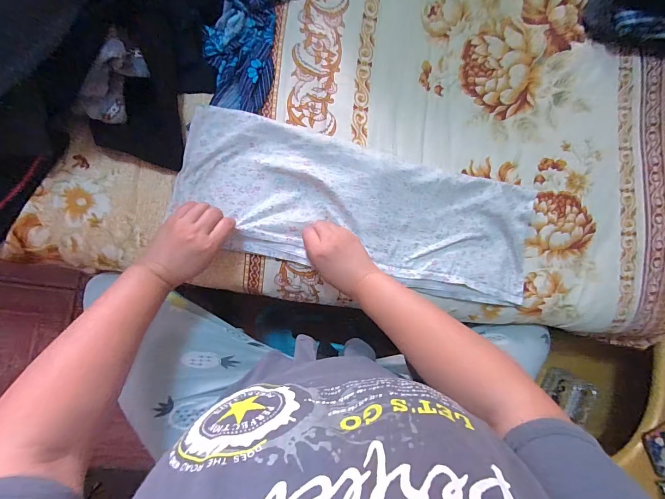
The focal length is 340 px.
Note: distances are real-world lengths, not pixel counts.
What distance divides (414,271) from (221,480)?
38.5cm

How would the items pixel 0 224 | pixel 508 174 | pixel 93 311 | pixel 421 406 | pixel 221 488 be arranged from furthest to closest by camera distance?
pixel 508 174, pixel 0 224, pixel 93 311, pixel 421 406, pixel 221 488

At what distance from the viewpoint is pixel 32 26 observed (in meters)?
0.347

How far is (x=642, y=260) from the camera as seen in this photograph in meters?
0.562

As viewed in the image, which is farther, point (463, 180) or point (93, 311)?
point (463, 180)

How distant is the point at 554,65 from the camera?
587mm

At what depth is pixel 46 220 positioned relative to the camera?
17.31 inches

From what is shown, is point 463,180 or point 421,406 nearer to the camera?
point 421,406

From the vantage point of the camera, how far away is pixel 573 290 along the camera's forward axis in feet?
1.833

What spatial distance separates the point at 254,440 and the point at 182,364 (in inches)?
11.10

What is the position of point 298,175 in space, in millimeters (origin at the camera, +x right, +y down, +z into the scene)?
(-48, -106, 481)

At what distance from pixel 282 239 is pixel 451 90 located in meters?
0.377

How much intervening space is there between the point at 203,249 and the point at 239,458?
0.249 meters

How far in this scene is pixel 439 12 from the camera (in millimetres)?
567

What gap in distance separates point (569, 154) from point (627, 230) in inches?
6.18

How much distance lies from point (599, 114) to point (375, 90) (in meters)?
0.403

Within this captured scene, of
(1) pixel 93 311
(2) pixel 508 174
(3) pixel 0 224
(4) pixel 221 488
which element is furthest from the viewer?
(2) pixel 508 174

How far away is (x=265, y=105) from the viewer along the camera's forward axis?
0.493 meters

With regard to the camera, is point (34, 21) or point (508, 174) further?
point (508, 174)

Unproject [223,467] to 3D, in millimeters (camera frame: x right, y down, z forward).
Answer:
(-67, 133, 206)

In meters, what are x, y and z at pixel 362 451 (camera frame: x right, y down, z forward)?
(0.019, 0.129, 0.216)

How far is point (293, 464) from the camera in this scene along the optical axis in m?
0.210

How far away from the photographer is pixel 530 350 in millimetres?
586
